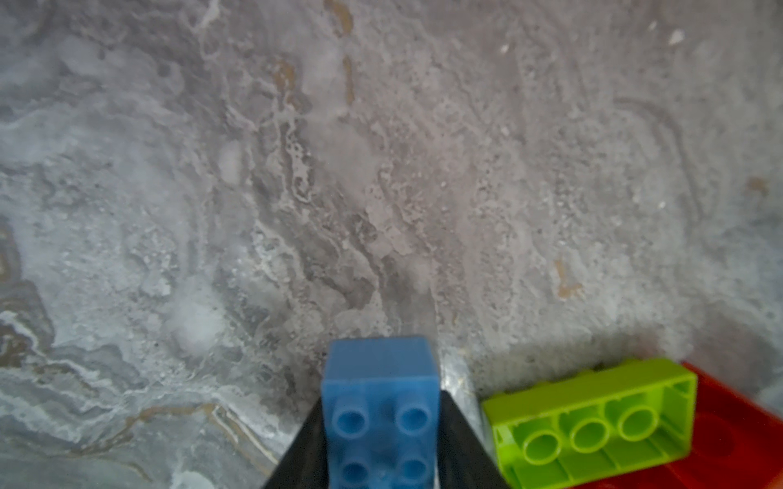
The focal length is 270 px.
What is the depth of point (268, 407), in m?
0.10
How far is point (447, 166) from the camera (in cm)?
7.8
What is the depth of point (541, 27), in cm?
7.0
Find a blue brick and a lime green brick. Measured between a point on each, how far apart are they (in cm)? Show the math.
Blue brick: pixel (381, 379), depth ≈ 7.3 cm
Lime green brick: pixel (607, 423), depth ≈ 9.0 cm
Difference across the image ≈ 7.7 cm
Depth difference = 9.0 − 7.3 = 1.7 cm
Straight-line distance = √(difference across the image² + depth difference²) = √(7.7² + 1.7²) = 7.9 cm
